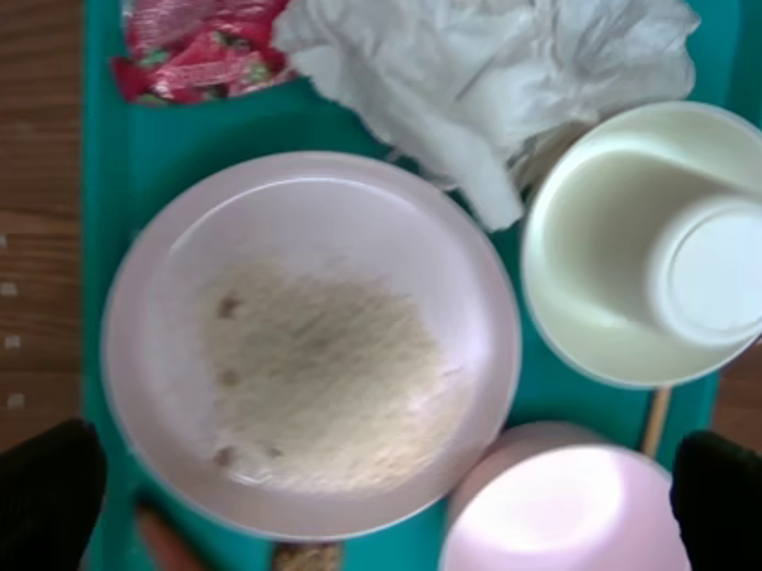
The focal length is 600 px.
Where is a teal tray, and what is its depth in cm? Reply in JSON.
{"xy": [155, 149], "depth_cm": 26.6}
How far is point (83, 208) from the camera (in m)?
0.257
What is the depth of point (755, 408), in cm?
32.0
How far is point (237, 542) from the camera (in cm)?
30.7
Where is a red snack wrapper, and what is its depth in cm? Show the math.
Location: (202, 2)
Edge pixels: (123, 21), (271, 39)
Apparent size = √((271 - 123)² + (39 - 21)²) = 149 px
True size ≈ 5.7 cm
Distance = focal length · true size / apparent size = 600 · 5.7 / 149 = 23.0 cm
